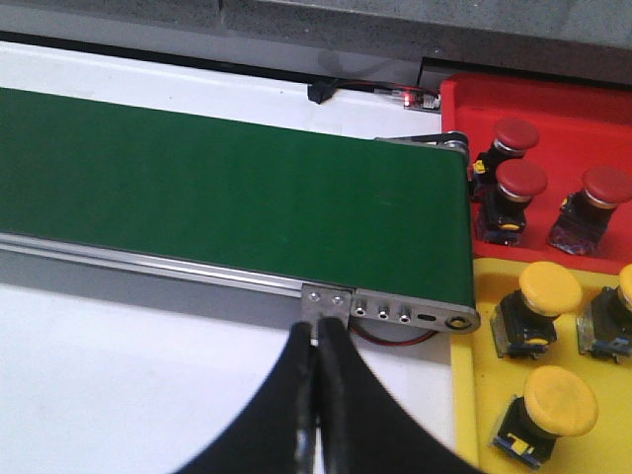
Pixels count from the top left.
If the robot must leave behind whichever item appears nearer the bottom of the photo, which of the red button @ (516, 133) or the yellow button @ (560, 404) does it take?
the red button
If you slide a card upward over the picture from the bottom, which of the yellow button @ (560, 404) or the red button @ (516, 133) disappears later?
the red button
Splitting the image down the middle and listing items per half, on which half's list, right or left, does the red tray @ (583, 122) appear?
right
